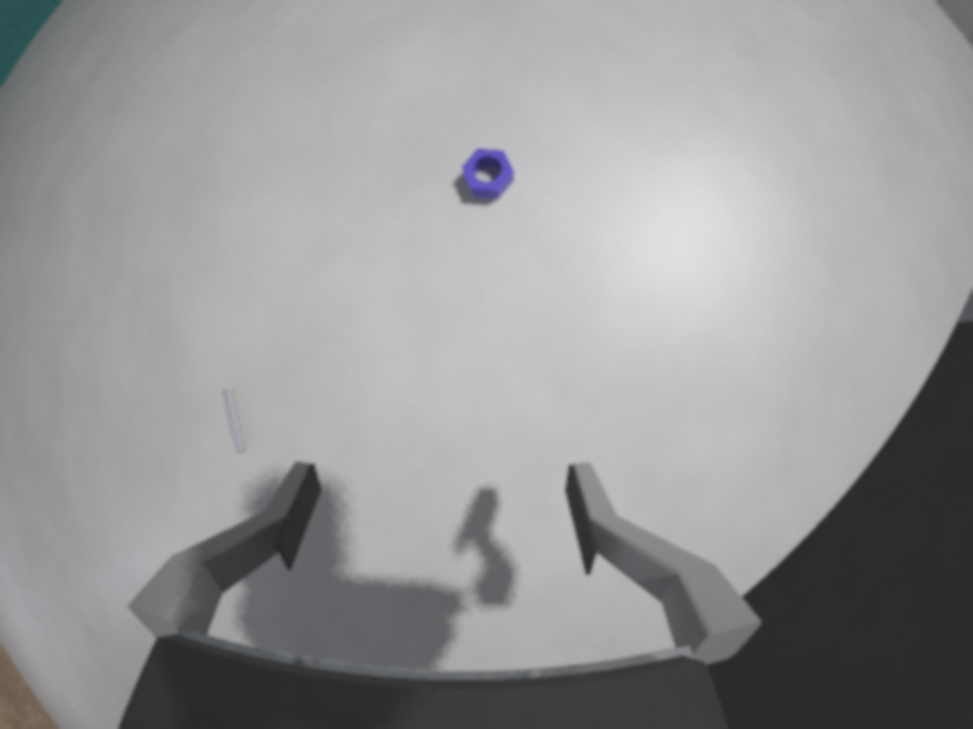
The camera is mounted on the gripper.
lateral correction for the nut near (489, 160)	right
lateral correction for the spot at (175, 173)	left
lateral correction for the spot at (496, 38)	right
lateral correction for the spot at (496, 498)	right
